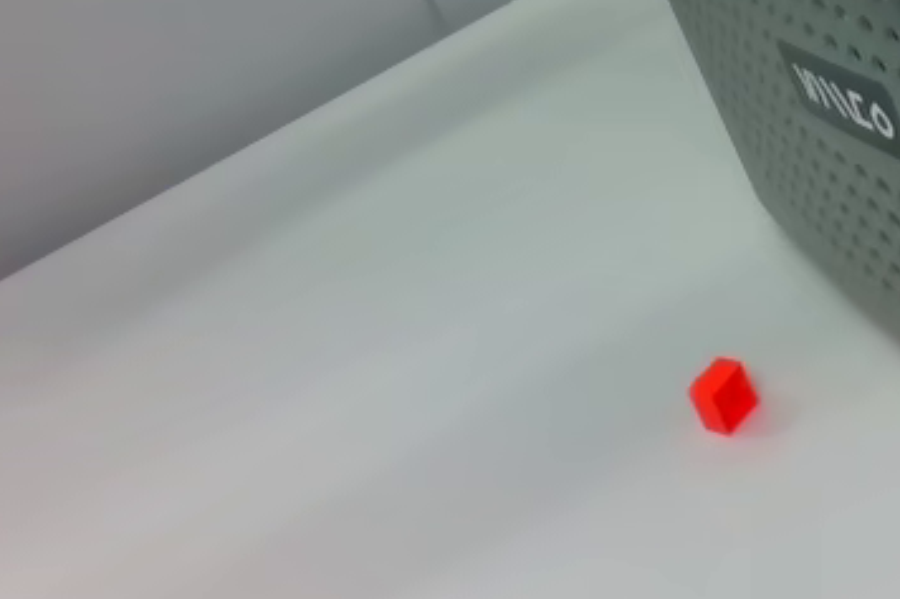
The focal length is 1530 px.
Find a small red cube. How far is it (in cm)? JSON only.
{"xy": [721, 395], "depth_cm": 41.5}
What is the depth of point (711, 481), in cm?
40.7
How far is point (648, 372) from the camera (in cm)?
46.0
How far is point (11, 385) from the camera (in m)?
0.628
